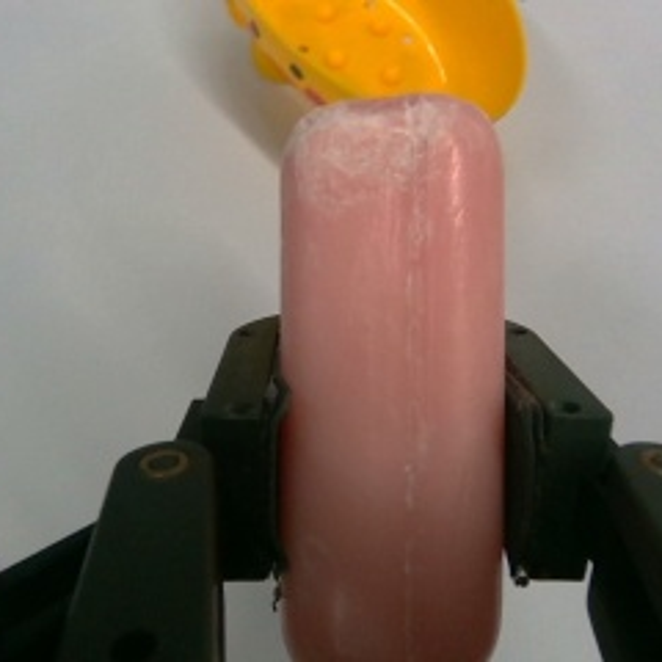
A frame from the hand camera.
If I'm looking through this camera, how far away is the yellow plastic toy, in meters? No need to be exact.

0.20

